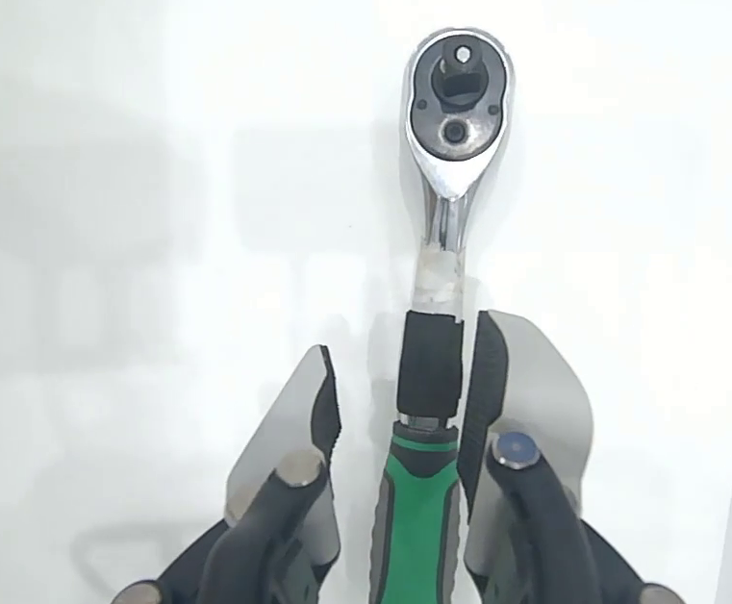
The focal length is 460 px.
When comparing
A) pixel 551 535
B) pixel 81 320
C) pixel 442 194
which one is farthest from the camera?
pixel 81 320

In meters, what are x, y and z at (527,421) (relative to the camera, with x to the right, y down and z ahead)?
(0.031, 0.025, 0.089)

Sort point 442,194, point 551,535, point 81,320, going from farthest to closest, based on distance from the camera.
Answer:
point 81,320
point 442,194
point 551,535

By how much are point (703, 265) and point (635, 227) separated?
0.091 ft

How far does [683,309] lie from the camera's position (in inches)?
5.94

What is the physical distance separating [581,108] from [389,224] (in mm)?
75

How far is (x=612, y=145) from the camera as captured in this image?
0.493 ft

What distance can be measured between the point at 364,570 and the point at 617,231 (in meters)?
0.16

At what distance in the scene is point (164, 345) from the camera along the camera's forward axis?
17.7 centimetres

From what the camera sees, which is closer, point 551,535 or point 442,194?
point 551,535

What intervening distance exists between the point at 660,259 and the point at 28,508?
25.8 cm

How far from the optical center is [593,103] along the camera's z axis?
150mm

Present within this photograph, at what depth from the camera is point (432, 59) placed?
13.2cm

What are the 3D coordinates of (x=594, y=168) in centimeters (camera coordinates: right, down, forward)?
(7.5, -4.3, 15.2)

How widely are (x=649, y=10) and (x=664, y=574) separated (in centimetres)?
20.0

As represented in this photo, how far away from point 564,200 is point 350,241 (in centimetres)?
7.4

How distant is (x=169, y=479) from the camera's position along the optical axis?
0.597 feet

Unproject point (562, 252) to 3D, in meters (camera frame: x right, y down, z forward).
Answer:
(0.065, -0.014, 0.155)

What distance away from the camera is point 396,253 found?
0.16 meters

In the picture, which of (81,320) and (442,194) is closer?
(442,194)

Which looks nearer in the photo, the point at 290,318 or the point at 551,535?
the point at 551,535

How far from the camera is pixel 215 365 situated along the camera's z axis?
0.17m

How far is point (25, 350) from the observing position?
0.603ft
